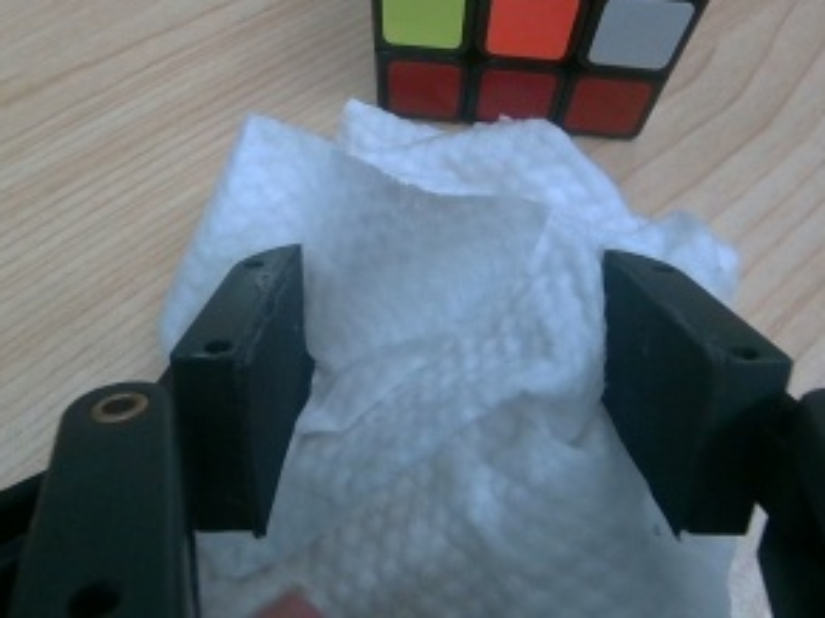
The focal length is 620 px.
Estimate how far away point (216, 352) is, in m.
0.070
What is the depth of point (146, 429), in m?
0.063
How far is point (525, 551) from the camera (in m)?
0.080
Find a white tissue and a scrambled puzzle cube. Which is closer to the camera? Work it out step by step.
White tissue: at (466, 508), depth ≈ 8.2 cm
Scrambled puzzle cube: at (534, 26), depth ≈ 10.7 cm
Compare the depths: 8.2 < 10.7
Answer: white tissue
